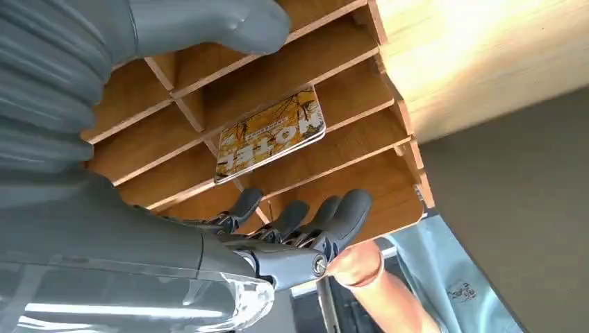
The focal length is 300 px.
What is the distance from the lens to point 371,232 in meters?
0.208

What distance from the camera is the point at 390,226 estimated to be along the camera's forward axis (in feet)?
0.667

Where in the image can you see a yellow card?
(271, 135)
